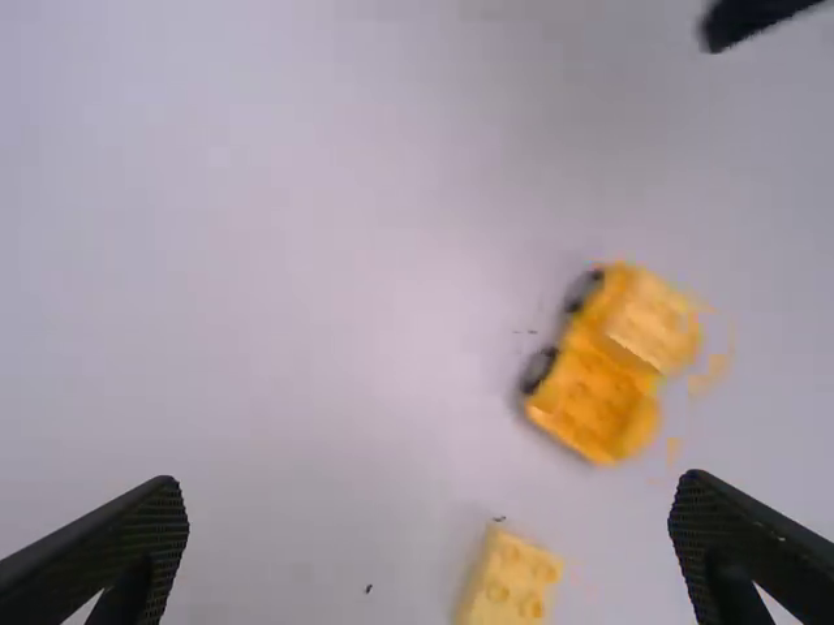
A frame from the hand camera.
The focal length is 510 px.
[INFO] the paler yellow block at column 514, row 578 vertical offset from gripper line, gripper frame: Down 0.124 m.
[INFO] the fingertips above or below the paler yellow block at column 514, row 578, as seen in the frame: Above.
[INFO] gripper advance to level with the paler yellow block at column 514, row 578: 0.076 m.
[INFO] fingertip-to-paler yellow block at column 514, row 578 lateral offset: Right 0.036 m.
